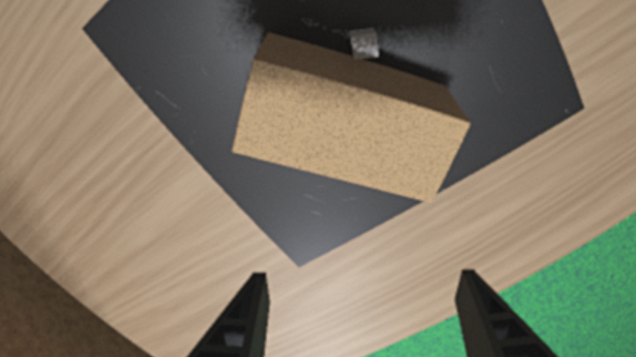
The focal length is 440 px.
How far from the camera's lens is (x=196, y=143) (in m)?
0.359

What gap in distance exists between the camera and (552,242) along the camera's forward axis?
0.413m

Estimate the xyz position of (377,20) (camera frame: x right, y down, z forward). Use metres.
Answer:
(0.043, -0.115, 0.303)

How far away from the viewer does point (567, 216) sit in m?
0.395

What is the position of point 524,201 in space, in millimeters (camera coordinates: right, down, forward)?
(197, 22, 385)

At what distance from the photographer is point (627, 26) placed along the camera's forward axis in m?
0.291

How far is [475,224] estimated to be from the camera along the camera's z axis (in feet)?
1.312

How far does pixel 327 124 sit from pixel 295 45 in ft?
0.229

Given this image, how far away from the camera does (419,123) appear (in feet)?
0.882

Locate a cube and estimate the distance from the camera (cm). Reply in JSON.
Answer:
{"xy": [363, 43], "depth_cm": 29.6}

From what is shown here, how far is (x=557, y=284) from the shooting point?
129.1cm

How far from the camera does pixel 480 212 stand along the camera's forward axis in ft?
1.287

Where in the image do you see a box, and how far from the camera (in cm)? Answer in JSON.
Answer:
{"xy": [348, 118], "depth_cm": 26.8}
